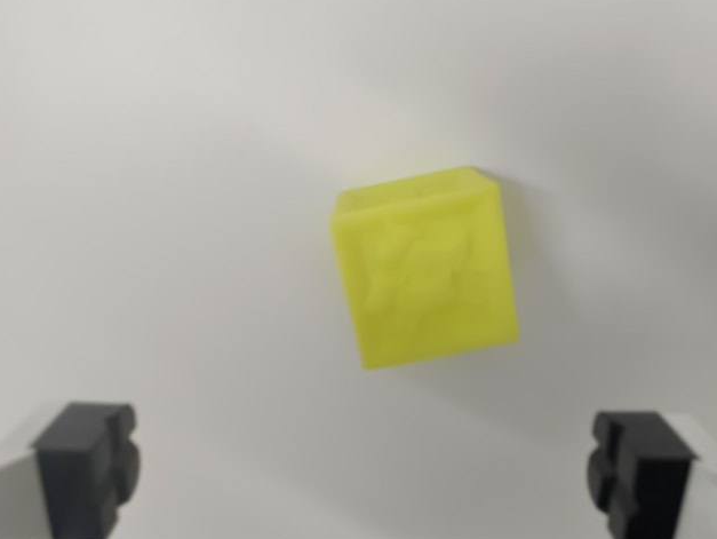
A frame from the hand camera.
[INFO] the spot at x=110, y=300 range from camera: 9.6 inches.
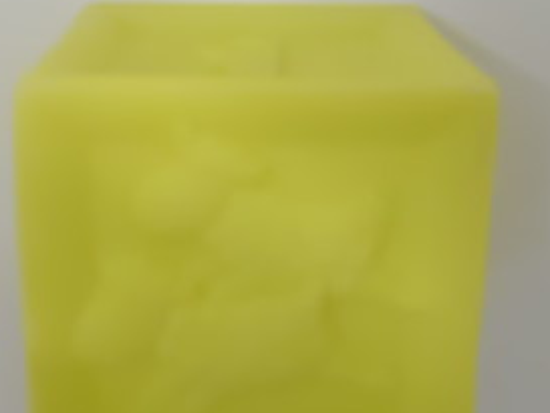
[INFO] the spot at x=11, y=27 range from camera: 6.2 inches.
